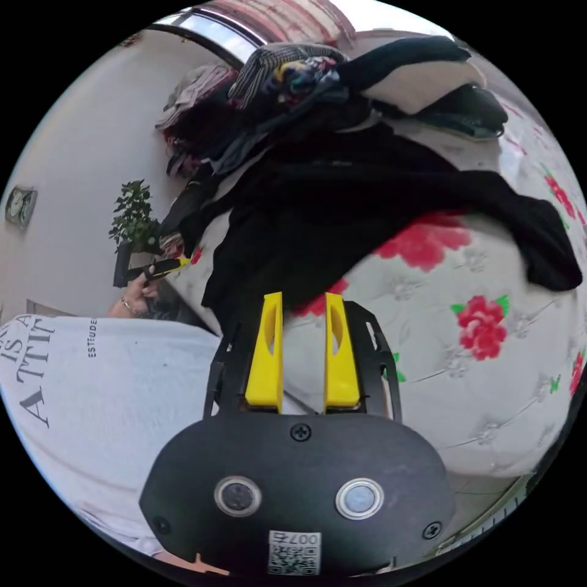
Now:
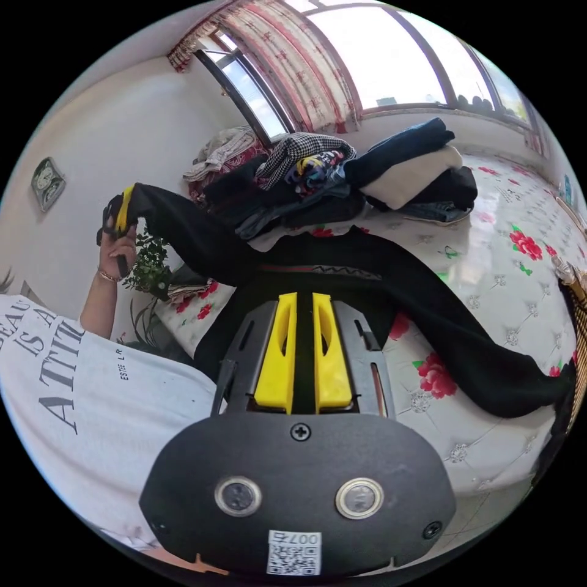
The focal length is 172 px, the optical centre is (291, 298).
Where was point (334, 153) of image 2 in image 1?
[322, 59]
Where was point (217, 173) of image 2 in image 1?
[189, 110]
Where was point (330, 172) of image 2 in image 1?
[320, 76]
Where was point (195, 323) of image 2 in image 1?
[190, 271]
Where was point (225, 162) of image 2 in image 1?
[198, 98]
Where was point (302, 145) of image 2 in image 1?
[278, 53]
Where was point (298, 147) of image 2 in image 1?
[273, 55]
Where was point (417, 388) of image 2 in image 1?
[455, 344]
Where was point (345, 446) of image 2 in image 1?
on the gripper
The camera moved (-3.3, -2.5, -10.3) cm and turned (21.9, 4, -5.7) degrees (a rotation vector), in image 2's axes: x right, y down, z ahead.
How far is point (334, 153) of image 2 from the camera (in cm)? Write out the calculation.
Match in image 1: (322, 59)
Lens distortion: too large to triangulate
Estimated depth ~ 58.5 cm
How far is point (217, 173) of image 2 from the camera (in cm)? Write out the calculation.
Match in image 1: (189, 110)
Lens distortion: too large to triangulate
Estimated depth ~ 117.1 cm
